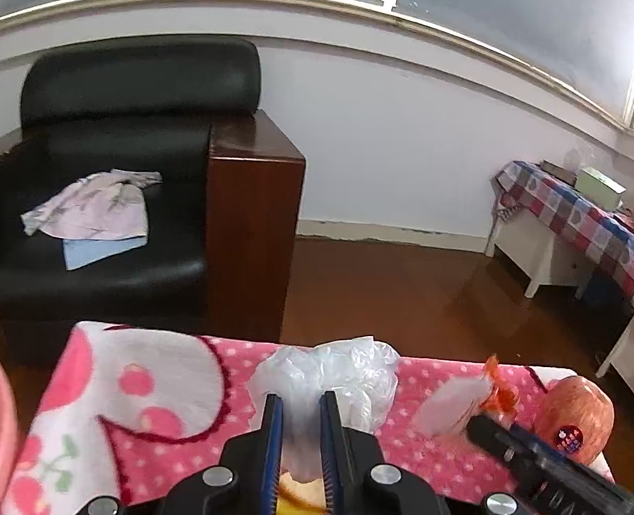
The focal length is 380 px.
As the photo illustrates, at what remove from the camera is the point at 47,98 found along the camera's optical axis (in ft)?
2.944

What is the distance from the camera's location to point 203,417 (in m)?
0.254

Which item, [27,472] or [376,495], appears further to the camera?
[27,472]

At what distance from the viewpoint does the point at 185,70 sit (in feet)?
3.379

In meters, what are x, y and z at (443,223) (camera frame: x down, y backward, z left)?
(-0.175, -1.751, -0.613)

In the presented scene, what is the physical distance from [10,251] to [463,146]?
5.517ft

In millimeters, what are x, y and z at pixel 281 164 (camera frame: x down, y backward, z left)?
(-172, -678, 64)

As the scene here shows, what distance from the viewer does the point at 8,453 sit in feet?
0.523

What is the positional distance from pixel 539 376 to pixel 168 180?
1.061m

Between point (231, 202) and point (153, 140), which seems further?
point (153, 140)

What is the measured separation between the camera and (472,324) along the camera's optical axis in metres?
1.310

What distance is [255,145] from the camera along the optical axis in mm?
758

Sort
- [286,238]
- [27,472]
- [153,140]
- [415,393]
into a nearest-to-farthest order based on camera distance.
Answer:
1. [27,472]
2. [415,393]
3. [286,238]
4. [153,140]

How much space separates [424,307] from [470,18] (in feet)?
3.955

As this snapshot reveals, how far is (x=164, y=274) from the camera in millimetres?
692

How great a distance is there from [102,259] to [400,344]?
0.890 metres

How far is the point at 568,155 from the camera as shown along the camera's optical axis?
5.432ft

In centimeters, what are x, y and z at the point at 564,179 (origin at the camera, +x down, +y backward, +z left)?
(-41.9, -151.8, -119.5)

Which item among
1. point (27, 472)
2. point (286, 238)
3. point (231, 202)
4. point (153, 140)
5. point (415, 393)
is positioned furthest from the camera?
point (153, 140)

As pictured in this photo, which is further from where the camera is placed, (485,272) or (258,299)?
(485,272)

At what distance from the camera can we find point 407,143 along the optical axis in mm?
1507

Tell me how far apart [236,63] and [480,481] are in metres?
1.222

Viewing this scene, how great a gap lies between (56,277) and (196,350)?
522mm
